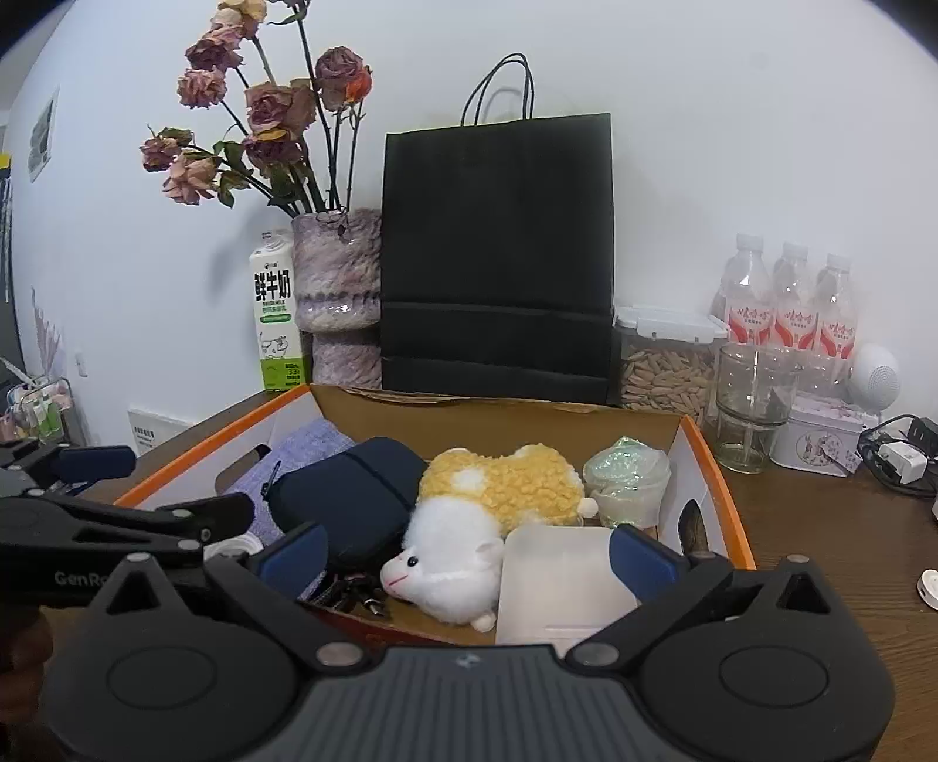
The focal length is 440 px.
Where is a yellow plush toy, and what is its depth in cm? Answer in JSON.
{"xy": [532, 485], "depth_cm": 25.6}
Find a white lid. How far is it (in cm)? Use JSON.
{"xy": [656, 323], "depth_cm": 38.2}
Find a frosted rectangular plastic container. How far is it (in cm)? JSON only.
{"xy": [561, 591], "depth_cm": 18.6}
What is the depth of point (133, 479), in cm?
36.1
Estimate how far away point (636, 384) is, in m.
0.42
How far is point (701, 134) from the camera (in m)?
0.38
